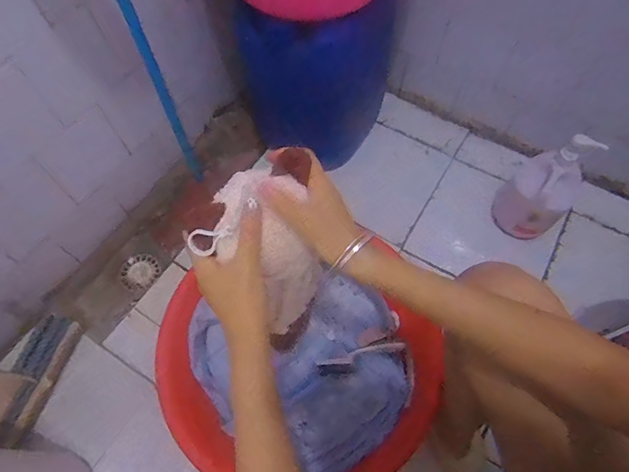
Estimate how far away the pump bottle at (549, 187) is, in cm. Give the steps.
Edges: (593, 139), (501, 230)
Real size ≈ 28.5 cm
Size in pixels = √((593 - 501)² + (230 - 139)²) = 129 px
Focal length ≈ 410 px
Distance from the camera = focal length × real size / size in pixels = 410 × 28.5 / 129 = 90.6 cm
